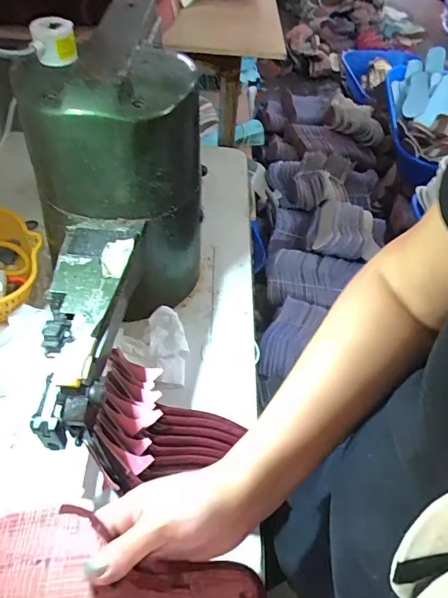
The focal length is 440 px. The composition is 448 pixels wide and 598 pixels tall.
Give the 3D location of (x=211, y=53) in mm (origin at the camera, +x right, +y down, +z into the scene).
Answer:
(-24, -470, 851)

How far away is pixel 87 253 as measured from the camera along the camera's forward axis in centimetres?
49.0

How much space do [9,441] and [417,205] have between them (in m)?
1.20

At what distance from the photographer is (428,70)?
170.7cm

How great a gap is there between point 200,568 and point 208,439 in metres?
0.15

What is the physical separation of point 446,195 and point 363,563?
23.4 centimetres

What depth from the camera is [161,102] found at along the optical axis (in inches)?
17.90

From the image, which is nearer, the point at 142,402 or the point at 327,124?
the point at 142,402

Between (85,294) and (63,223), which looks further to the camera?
(63,223)

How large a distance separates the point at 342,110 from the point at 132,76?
5.504 ft

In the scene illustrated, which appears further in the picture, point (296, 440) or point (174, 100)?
point (174, 100)

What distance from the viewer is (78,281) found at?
1.514ft

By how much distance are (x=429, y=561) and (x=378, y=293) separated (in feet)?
0.73

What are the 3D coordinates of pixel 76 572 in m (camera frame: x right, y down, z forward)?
(-0.101, 0.188, 0.305)

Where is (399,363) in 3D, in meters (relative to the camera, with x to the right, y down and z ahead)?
(0.141, 0.052, 0.357)

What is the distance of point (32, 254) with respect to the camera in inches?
24.42

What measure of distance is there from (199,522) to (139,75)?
0.42 meters

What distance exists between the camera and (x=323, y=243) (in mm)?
1451

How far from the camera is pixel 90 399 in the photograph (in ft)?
1.32

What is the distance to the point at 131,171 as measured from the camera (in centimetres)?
48.3

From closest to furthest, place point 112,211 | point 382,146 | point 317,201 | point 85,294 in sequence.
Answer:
point 85,294, point 112,211, point 317,201, point 382,146

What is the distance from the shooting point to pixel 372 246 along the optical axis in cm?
148.0

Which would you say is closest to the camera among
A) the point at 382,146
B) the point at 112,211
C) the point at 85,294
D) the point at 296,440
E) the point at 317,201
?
the point at 296,440
